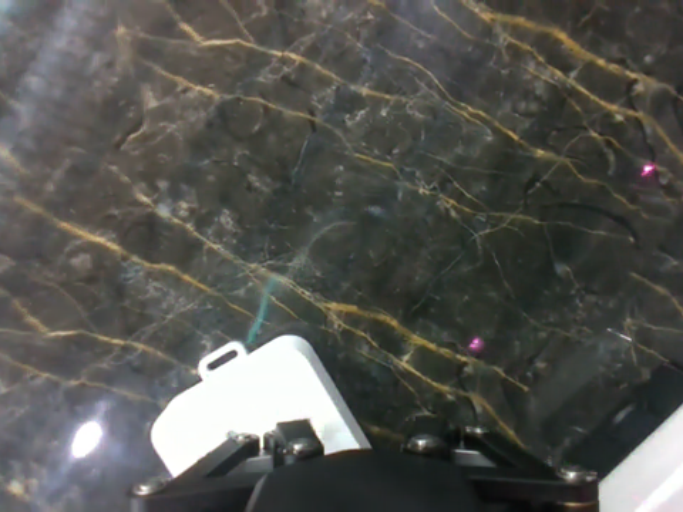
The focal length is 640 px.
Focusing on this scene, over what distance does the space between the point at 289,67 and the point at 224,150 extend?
4.6cm

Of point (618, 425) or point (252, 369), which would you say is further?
point (618, 425)

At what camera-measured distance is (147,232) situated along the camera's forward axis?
29.0 cm

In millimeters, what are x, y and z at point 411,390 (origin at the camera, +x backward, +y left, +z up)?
(-295, -32, -62)

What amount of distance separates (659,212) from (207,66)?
0.21m

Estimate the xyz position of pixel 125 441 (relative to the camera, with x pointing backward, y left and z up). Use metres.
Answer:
(-0.302, 0.098, -0.085)

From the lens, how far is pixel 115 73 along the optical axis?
0.28m

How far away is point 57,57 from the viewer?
11.09 inches

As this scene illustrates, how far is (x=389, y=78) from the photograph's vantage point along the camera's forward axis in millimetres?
280

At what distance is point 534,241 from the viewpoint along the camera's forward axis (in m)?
0.29

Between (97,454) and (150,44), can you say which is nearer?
(150,44)

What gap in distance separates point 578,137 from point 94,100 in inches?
8.33

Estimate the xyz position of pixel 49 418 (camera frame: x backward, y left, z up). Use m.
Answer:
(-0.301, 0.132, -0.074)

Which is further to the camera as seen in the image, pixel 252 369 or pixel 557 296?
pixel 557 296

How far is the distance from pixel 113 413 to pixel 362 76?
0.19 m

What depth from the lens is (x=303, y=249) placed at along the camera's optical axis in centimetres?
28.9

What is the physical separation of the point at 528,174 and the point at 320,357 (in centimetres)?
12.5

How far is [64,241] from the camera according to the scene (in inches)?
11.46

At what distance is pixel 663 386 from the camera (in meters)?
0.29

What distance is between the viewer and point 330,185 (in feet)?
0.94

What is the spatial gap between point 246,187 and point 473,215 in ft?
0.33
